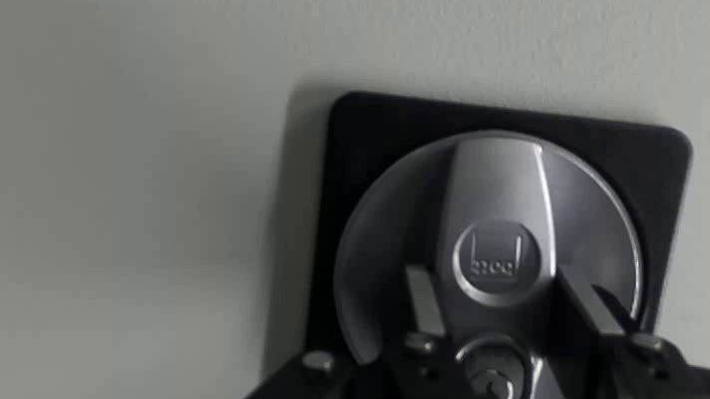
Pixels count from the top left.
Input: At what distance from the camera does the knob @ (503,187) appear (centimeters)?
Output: approximately 16 cm
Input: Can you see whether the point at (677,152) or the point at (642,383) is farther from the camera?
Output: the point at (677,152)
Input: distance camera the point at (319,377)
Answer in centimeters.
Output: approximately 12 cm
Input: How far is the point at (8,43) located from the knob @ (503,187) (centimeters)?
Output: approximately 13 cm
